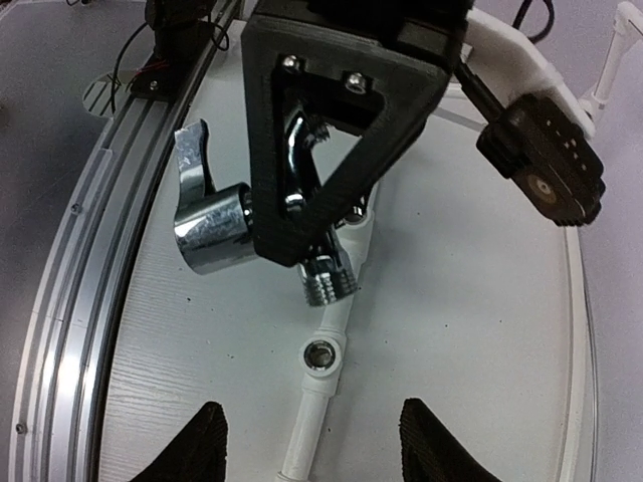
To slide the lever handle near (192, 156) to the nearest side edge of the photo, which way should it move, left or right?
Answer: left
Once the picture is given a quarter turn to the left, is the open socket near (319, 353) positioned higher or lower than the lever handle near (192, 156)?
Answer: higher
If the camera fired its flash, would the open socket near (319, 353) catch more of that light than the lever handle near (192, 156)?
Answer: no
